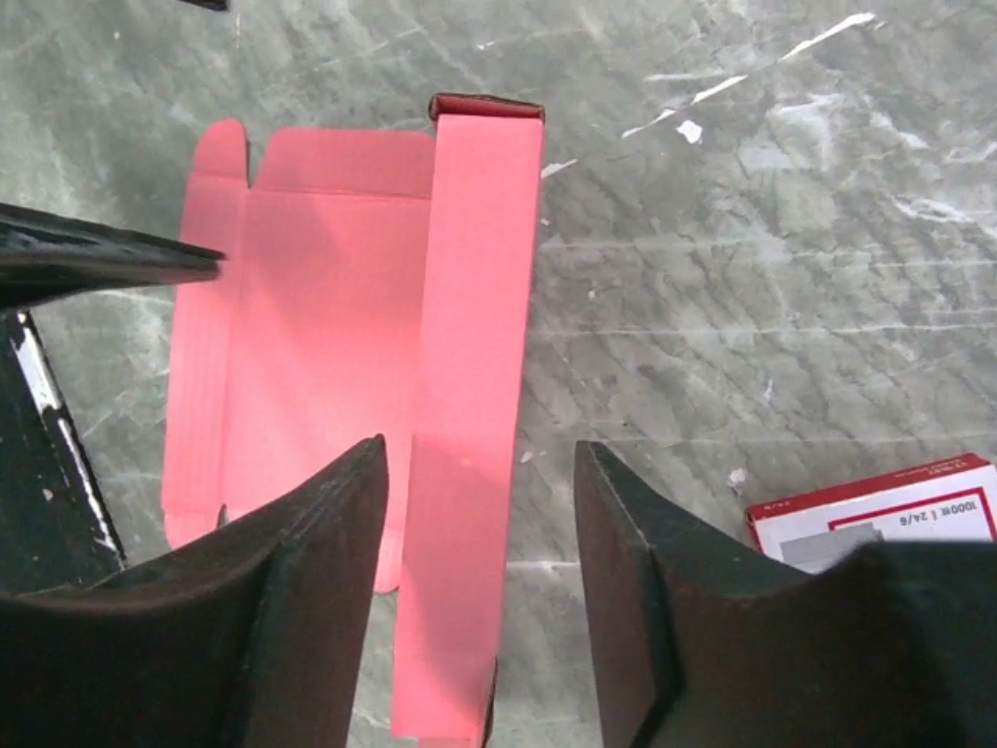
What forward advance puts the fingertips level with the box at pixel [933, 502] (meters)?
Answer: about 0.013 meters
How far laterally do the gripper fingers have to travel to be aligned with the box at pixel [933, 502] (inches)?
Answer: right by 5.0 inches
